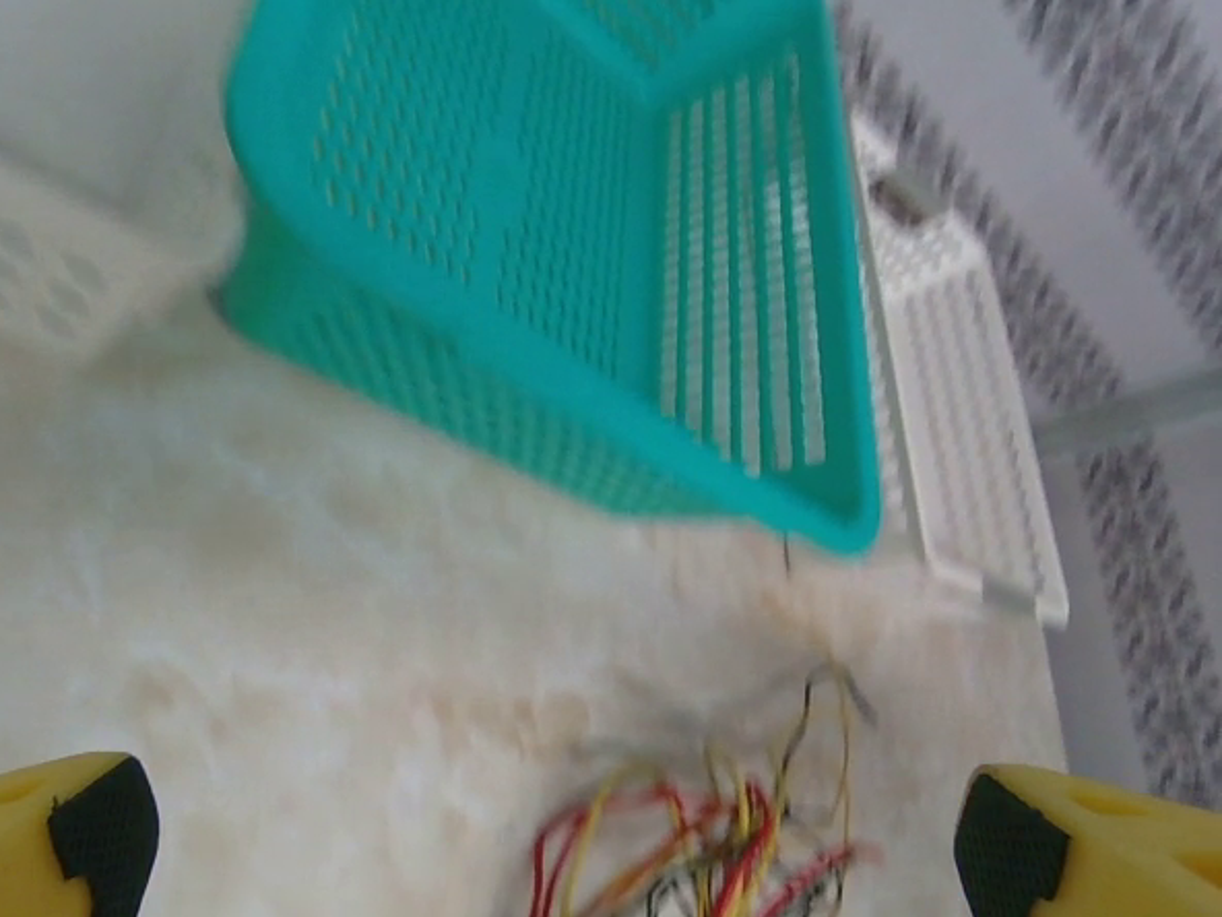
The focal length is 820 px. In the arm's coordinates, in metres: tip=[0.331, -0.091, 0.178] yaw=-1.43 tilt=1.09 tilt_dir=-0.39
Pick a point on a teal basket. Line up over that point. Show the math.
Teal basket: pixel (554, 226)
Spot straight below the gripper: (99, 827)
Offset right in the picture ≈ 0.141 m
Offset up in the picture ≈ 0.273 m
Picture right, in the arm's axes = (cos(yaw), sin(yaw)) = (cos(-1.43), sin(-1.43)) = (0.140, -0.990)
Picture up, in the arm's axes = (-sin(yaw), cos(yaw)) = (0.990, 0.140)
Move = offset right · picture right + offset up · picture up = 0.141 · (0.140, -0.990) + 0.273 · (0.990, 0.140) = (0.290, -0.101) m
Target = tip + move = (0.331, -0.091) + (0.290, -0.101) = (0.621, -0.192) m
Length of the move = √(0.290² + (-0.101)²) = 0.307 m
Already lined up (within 0.02 m)? 0.307 ≥ 0.02, so no
